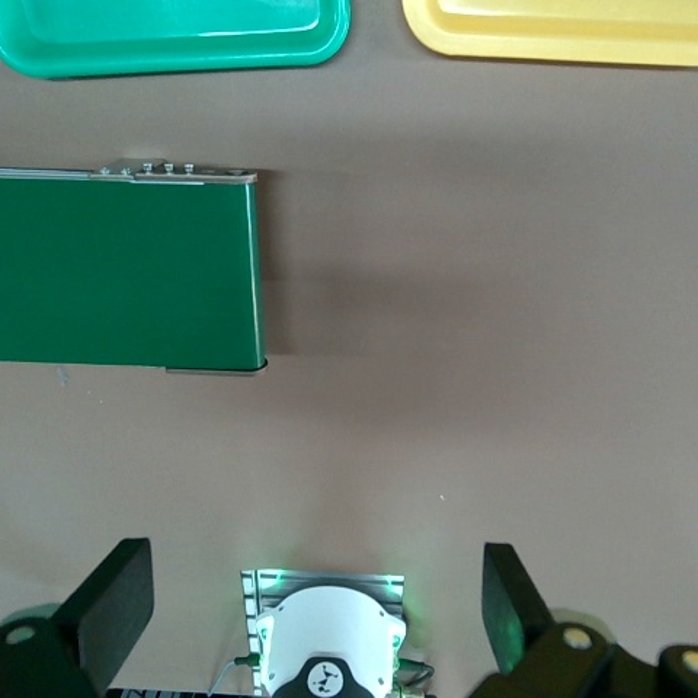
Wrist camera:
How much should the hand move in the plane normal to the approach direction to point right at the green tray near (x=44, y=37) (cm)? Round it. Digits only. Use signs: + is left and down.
[+22, -26]
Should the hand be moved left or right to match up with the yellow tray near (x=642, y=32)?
right
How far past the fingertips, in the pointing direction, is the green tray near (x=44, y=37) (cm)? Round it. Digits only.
27
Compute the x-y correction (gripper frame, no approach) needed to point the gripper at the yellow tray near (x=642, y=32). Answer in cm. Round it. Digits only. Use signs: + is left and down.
[-21, -25]
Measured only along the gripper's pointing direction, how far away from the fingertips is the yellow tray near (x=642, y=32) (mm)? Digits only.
250
